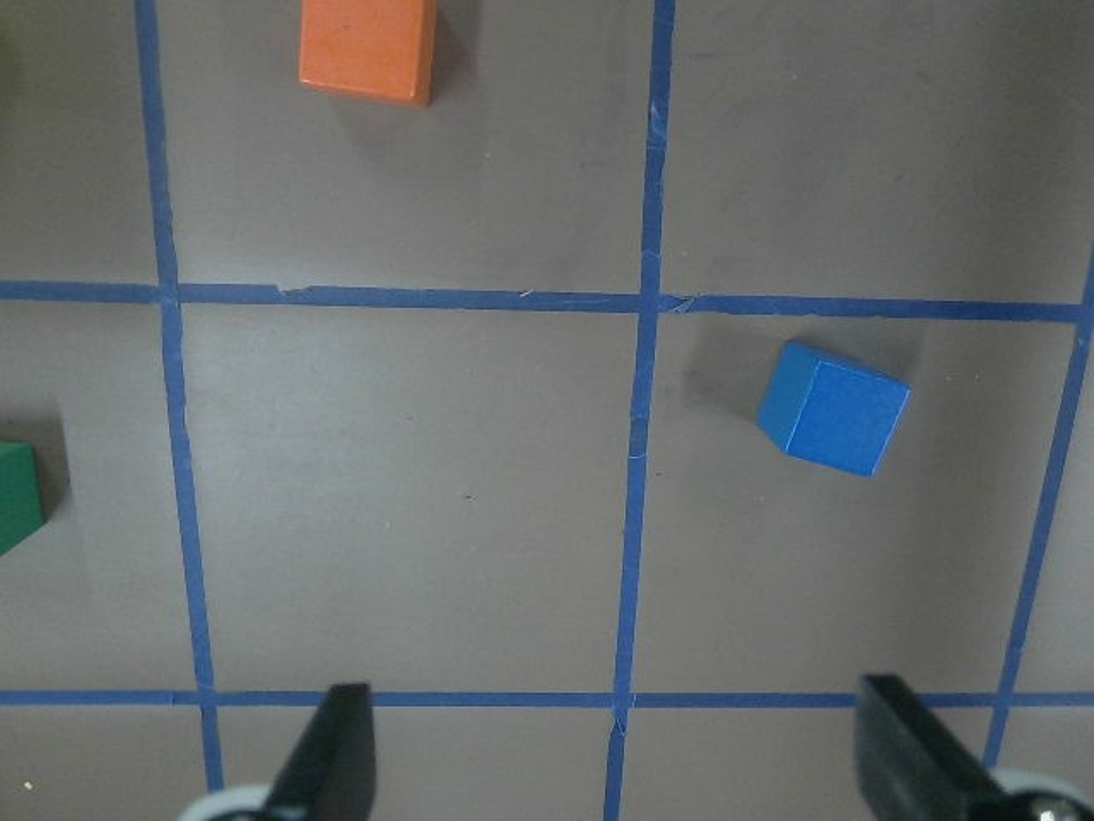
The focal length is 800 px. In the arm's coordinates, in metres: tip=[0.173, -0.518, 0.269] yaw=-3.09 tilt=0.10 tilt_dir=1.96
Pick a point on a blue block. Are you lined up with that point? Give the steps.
Blue block: at (829, 411)
Where the gripper would land: (555, 412)
Offset right in the picture ≈ 0.129 m
Offset up in the picture ≈ 0.008 m
Picture right, in the arm's axes = (cos(yaw), sin(yaw)) = (cos(-3.09), sin(-3.09)) = (-0.999, -0.052)
Picture up, in the arm's axes = (-sin(yaw), cos(yaw)) = (0.052, -0.999)
Move = offset right × picture right + offset up × picture up = 0.129 × (-0.999, -0.052) + 0.008 × (0.052, -0.999) = (-0.128, -0.015) m
New position = tip + move = (0.173, -0.518) + (-0.128, -0.015) = (0.045, -0.533) m
Distance to move = √((-0.128)² + (-0.015)²) = 0.129 m
Lined up (within 0.02 m)? 0.129 ≥ 0.02, so no
